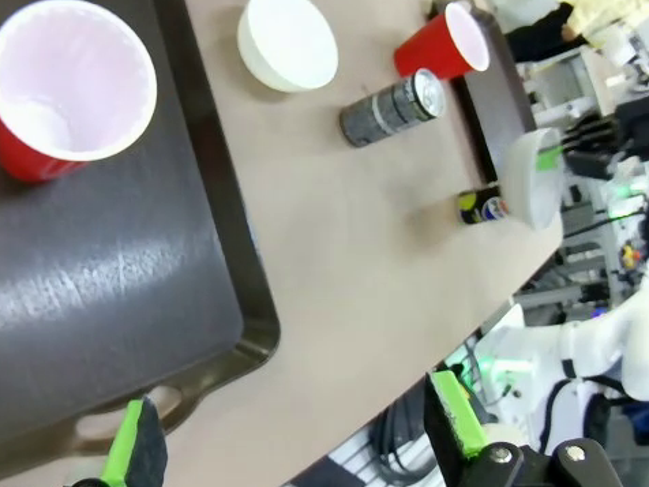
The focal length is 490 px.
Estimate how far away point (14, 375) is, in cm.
30.4
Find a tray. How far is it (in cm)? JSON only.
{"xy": [45, 303], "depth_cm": 33.2}
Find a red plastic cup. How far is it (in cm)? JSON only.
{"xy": [449, 47], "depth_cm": 58.8}
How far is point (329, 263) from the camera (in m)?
0.524
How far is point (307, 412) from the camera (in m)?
0.470
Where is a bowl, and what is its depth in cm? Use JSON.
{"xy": [288, 47], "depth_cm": 49.7}
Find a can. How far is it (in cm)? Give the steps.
Position in the image: (412, 101)
Endpoints: (383, 91), (403, 130)
Span in pixels = √((403 − 383)² + (130 − 91)²) = 44 px
Real span ≈ 4.8 cm
Depth = focal length × real span ÷ span in pixels = 490 × 4.8 ÷ 44 = 53.5 cm
